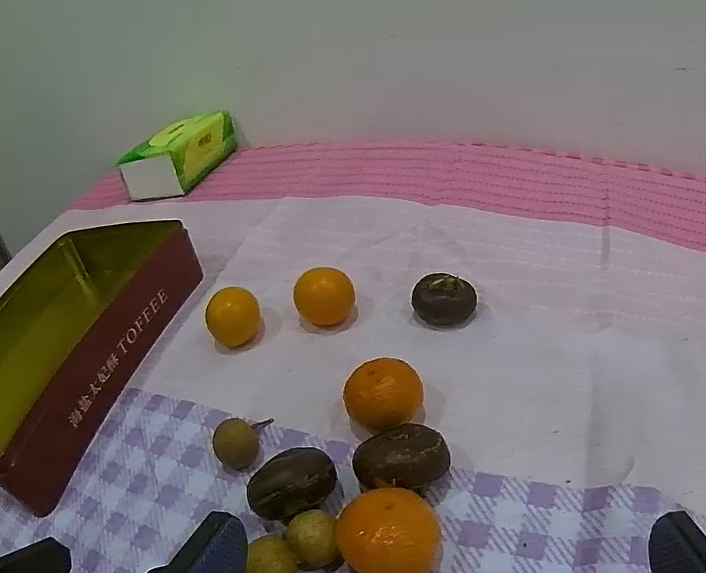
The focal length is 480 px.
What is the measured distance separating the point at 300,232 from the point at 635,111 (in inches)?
13.77

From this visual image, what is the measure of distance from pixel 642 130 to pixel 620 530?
41.7cm

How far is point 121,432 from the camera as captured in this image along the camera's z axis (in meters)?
0.263

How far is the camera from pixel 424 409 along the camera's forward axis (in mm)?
238

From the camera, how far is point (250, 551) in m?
0.171

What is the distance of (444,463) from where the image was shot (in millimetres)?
186

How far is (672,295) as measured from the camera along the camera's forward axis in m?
0.271

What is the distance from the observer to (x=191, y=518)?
20.8 cm

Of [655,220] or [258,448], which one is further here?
[655,220]

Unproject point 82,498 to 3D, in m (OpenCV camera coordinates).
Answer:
(-0.164, 0.110, 0.228)

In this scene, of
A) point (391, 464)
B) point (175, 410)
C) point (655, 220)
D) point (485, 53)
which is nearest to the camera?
point (391, 464)

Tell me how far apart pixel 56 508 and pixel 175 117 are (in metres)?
0.554

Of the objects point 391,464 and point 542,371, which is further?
point 542,371

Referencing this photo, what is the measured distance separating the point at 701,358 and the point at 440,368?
159 mm

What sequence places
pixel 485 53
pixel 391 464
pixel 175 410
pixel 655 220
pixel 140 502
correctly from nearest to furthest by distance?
pixel 391 464 < pixel 140 502 < pixel 175 410 < pixel 655 220 < pixel 485 53

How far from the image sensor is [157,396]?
0.280 m

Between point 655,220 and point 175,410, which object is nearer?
point 175,410

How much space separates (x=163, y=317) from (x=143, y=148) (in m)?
0.302

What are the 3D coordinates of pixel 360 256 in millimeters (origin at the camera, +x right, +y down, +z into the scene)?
(5, -22, 359)

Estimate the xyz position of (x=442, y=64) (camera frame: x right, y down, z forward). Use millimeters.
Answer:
(83, -240, 469)

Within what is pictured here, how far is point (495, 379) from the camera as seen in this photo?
245 millimetres

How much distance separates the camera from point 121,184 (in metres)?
0.638

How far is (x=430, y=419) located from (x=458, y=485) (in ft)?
0.135
